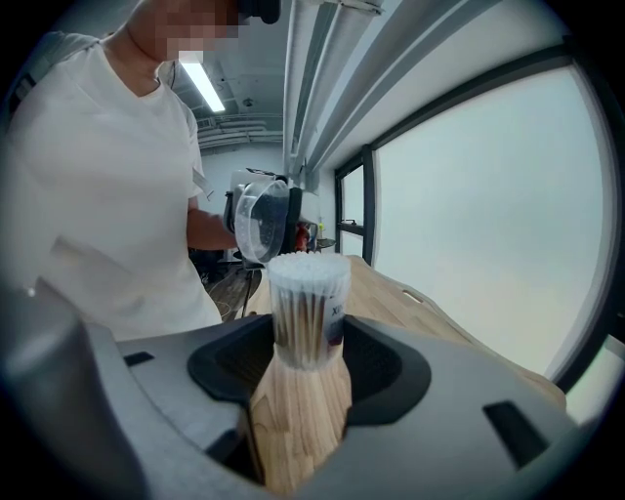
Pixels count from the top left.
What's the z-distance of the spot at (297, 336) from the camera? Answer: 7.8 centimeters
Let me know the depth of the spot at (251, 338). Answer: 6.7 centimeters
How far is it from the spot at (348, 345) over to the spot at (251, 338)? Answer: 5.9 centimeters
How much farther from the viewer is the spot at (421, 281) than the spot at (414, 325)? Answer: 49.0 centimeters
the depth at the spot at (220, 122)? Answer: 192.4 centimeters
